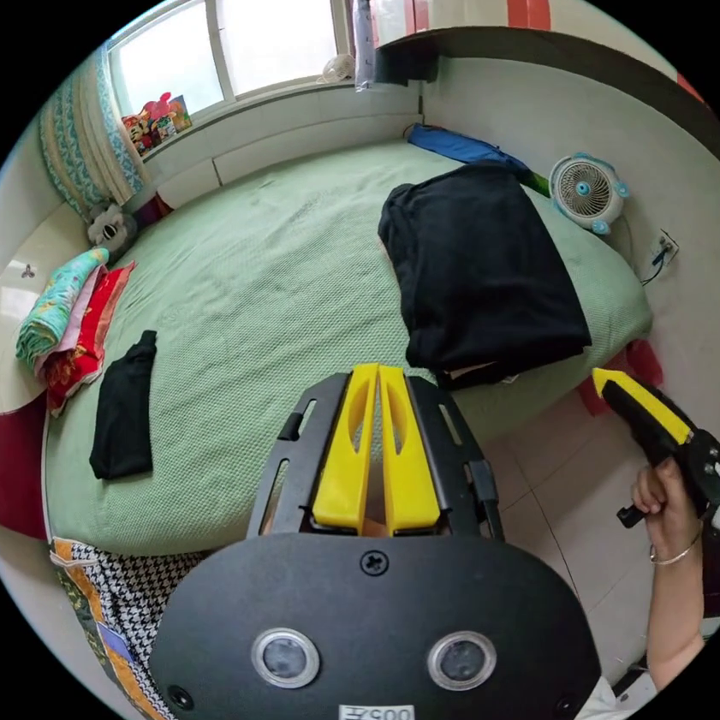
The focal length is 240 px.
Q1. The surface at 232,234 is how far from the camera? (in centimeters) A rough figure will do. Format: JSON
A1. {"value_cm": 73}

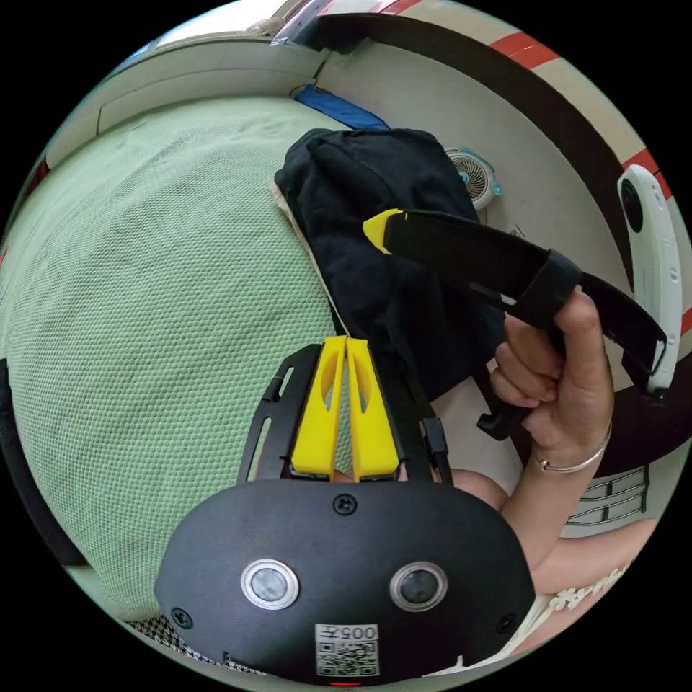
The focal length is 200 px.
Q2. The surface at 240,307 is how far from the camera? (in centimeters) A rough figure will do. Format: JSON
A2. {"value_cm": 22}

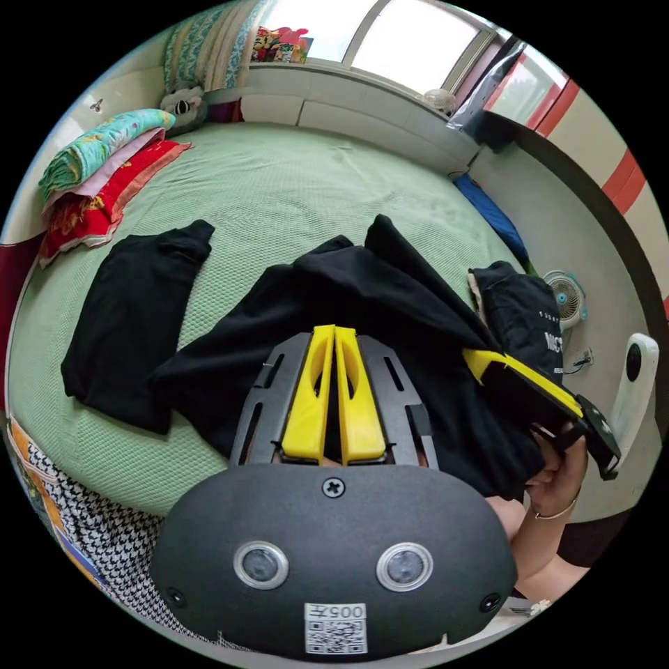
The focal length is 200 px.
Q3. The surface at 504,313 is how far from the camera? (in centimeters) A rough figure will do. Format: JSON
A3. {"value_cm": 34}

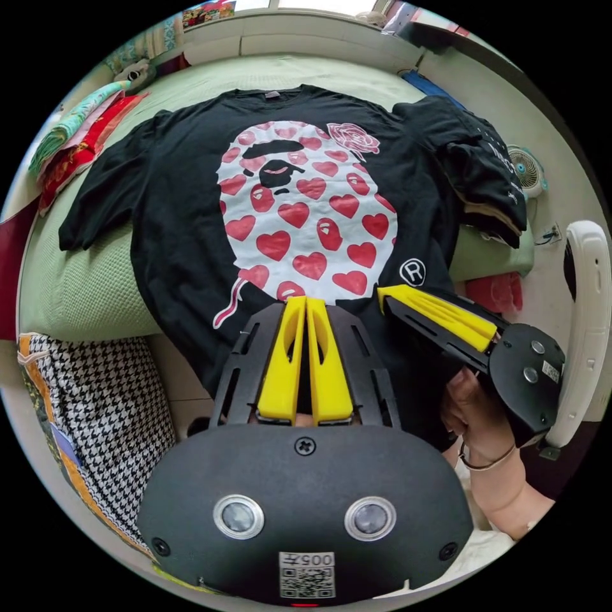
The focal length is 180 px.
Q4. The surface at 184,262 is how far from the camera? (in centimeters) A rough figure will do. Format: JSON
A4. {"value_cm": 19}

